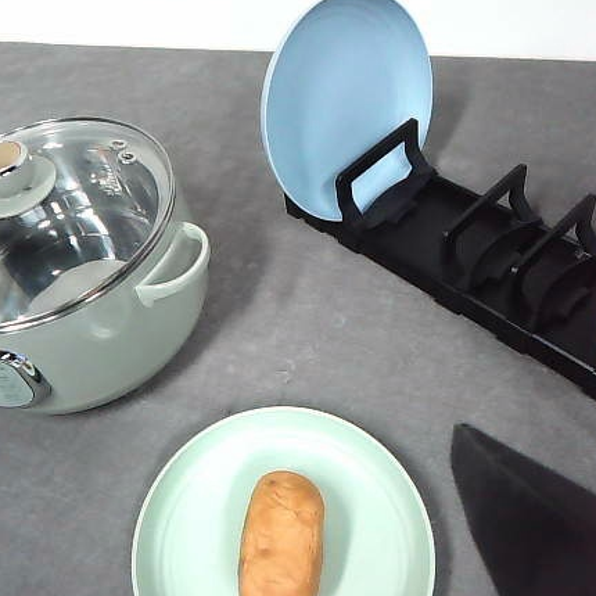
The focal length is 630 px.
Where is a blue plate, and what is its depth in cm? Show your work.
Location: (349, 72)
Opposite edges: (271, 165), (416, 29)
Size in the image = sqrt((416 - 271)**2 + (165 - 29)**2) = 199 px
Real size ~ 18.8 cm
Depth = focal length * real size / size in the image = 630 * 18.8 / 199 = 59.5 cm
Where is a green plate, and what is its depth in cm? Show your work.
Location: (377, 581)
Opposite edges: (139, 518), (427, 518)
Size in the image = 427 - 139 = 288 px
Real size ~ 19.6 cm
Depth = focal length * real size / size in the image = 630 * 19.6 / 288 = 42.9 cm
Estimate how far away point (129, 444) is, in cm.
51.2
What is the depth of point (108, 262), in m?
0.614
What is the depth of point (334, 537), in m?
0.431
